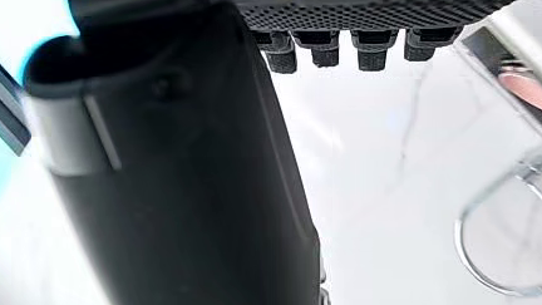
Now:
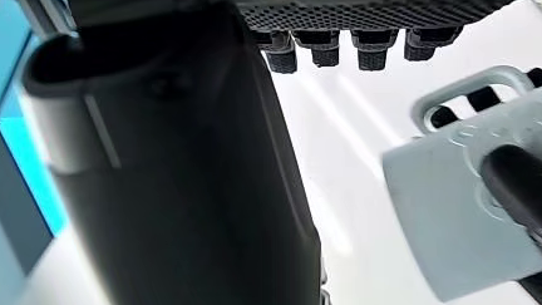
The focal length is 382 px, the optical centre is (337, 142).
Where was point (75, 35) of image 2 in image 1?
on the gripper
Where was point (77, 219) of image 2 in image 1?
on the gripper
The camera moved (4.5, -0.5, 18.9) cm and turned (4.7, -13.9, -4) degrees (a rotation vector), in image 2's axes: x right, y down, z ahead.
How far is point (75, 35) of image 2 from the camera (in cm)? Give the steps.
In image 1: it moves with the camera, so can't triangulate
Estimated depth ≈ 5.0 cm
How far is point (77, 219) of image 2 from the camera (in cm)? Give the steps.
In image 1: it moves with the camera, so can't triangulate
Estimated depth ≈ 5.1 cm
